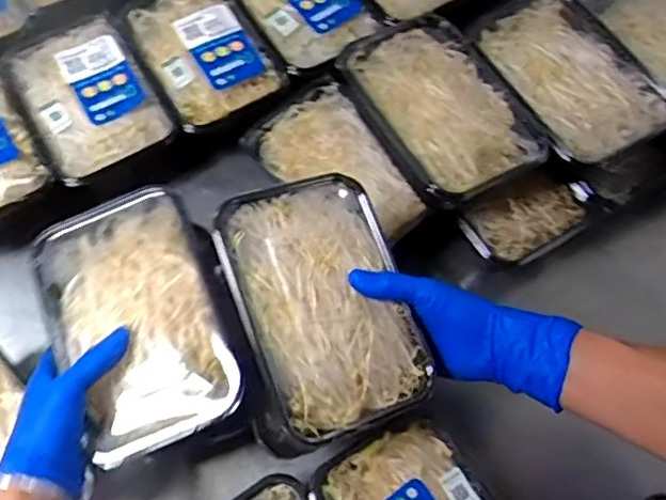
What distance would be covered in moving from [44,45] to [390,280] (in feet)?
1.47

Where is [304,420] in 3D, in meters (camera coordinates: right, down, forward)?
(-0.019, 0.114, 0.428)

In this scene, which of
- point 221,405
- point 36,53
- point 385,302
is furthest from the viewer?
point 36,53

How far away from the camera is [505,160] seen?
1.828 feet

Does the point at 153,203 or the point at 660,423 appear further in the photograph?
the point at 153,203

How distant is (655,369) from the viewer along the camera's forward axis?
42.0 cm

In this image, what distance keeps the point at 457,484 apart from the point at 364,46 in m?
0.39

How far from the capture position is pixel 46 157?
0.60 m

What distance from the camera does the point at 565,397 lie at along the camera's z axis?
1.472ft

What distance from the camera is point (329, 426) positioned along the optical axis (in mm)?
436

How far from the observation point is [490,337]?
0.46 meters

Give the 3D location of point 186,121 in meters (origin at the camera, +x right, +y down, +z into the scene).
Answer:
(-0.144, -0.126, 0.629)

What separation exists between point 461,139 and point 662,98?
0.20 meters

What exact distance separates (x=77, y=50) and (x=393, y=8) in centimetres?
33.9

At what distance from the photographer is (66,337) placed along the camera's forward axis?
1.534 ft

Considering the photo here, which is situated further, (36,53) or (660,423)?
(36,53)

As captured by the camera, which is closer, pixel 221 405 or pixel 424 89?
pixel 221 405

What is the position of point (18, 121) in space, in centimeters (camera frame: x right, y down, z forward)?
(-29.9, -12.2, 60.9)

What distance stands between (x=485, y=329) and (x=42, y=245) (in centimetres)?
33.4

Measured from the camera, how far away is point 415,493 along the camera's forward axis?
0.49 meters

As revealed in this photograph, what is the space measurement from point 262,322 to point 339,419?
8.6 cm

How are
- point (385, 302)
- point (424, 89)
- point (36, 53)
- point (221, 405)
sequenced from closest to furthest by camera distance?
point (221, 405), point (385, 302), point (424, 89), point (36, 53)

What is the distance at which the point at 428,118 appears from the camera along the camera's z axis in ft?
1.80
